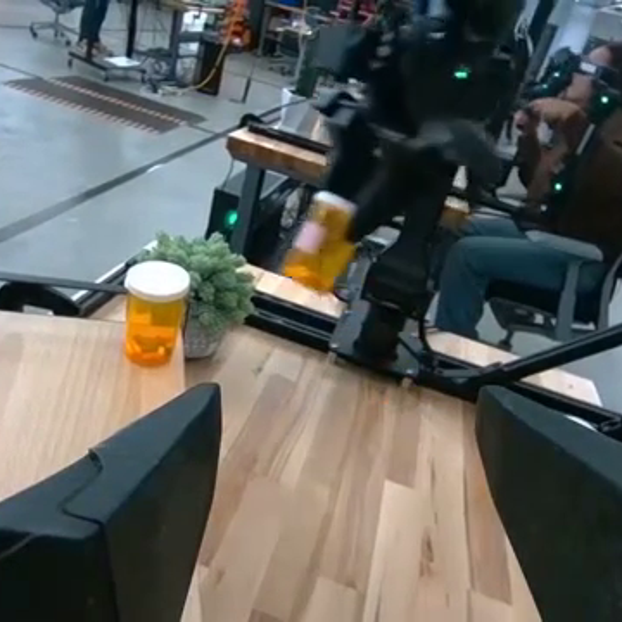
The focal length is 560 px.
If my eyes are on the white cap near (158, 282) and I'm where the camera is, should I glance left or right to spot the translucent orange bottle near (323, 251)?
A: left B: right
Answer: B
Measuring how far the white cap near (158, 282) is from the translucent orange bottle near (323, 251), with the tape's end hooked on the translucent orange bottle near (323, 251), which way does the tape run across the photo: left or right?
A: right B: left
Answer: B
